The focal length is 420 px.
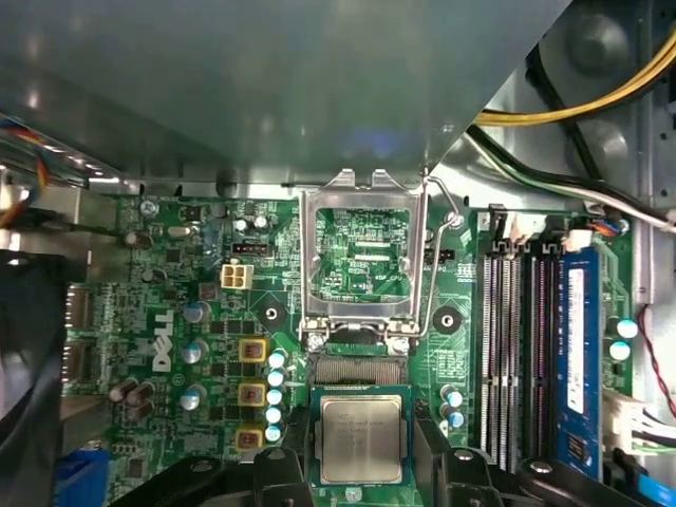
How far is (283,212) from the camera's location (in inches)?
7.20

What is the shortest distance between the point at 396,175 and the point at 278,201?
0.052m

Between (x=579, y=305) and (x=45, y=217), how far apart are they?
0.202 m

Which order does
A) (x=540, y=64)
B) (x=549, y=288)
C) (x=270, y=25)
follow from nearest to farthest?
(x=270, y=25)
(x=549, y=288)
(x=540, y=64)

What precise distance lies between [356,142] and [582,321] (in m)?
0.107

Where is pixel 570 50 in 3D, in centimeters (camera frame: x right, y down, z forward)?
(11.1, -10.0, 19.8)

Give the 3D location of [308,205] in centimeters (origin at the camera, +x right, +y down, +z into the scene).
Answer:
(-1.1, -2.0, 16.0)

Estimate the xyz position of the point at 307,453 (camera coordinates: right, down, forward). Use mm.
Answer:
(-9, 59, 126)

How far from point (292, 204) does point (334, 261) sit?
3.1 cm

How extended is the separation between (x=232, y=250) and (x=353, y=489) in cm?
11.2

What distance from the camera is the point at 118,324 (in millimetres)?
181

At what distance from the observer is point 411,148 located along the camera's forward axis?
134 millimetres

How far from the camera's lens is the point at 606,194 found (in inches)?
6.90

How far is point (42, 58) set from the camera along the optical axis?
86 mm

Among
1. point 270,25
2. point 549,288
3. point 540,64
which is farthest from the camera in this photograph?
point 540,64

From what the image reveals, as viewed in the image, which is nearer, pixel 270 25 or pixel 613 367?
pixel 270 25

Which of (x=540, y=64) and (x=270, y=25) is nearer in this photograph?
(x=270, y=25)

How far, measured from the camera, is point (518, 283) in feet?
0.575

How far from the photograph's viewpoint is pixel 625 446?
6.05 inches

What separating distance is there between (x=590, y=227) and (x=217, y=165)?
15.5 centimetres

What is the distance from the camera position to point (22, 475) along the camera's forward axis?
122 millimetres

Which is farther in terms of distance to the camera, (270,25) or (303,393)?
(303,393)

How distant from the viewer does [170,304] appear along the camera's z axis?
181 millimetres
